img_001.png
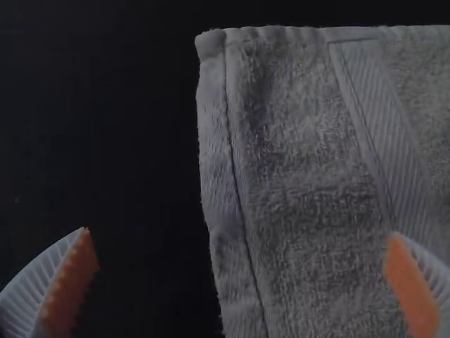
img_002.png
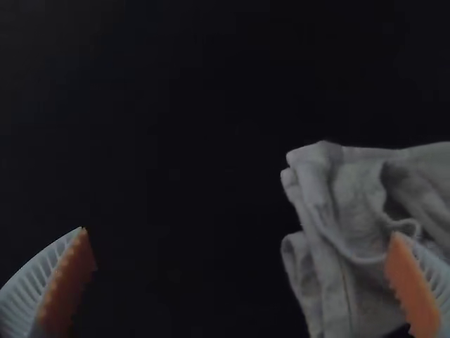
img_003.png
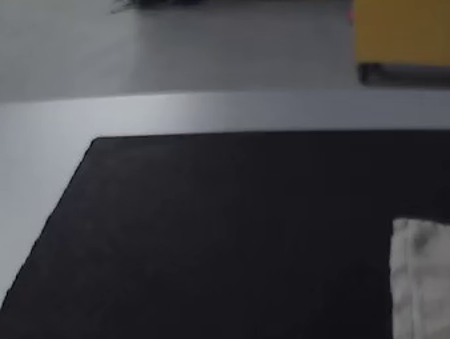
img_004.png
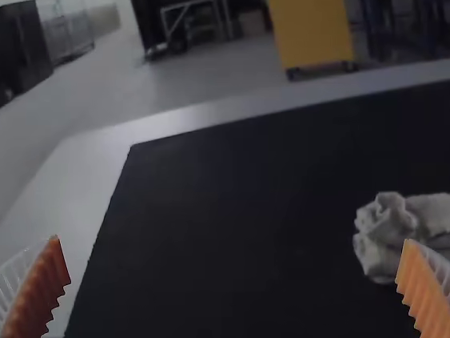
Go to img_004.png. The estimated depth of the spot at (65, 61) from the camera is 656.1 cm.
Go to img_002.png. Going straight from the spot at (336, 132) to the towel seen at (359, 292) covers 13.6 cm.
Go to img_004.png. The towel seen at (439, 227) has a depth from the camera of 40.9 cm.
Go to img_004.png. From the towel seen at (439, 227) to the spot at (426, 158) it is 19.0 cm.
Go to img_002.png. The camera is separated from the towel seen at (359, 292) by 15.9 cm.
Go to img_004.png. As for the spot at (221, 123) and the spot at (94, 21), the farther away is the spot at (94, 21).
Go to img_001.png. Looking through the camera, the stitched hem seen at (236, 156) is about 14.1 cm away.
